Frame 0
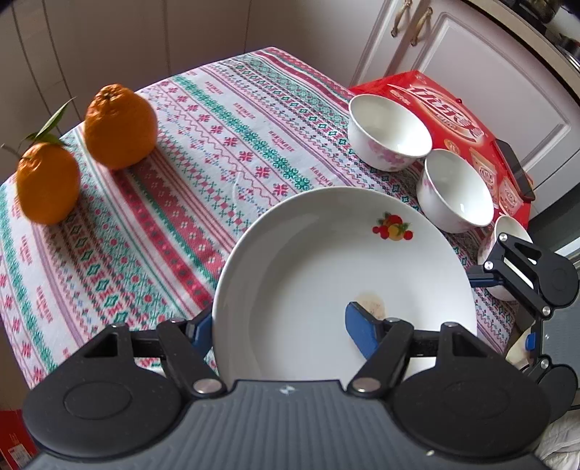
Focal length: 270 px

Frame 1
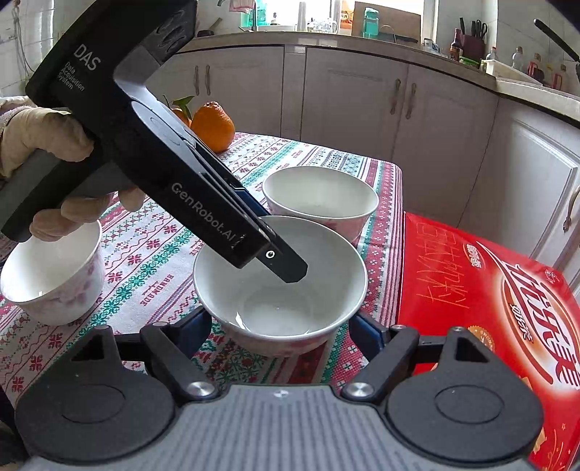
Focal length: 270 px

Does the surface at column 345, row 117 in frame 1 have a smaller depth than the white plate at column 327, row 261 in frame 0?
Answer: no
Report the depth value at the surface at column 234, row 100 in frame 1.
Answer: 40.5 inches
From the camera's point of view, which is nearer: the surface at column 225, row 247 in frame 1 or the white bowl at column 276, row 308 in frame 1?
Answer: the surface at column 225, row 247 in frame 1
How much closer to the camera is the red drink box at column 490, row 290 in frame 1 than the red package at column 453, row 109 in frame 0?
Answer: 9.3 inches
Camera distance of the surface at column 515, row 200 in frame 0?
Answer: 15.8 inches
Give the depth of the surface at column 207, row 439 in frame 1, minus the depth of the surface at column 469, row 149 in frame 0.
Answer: -15.0 inches
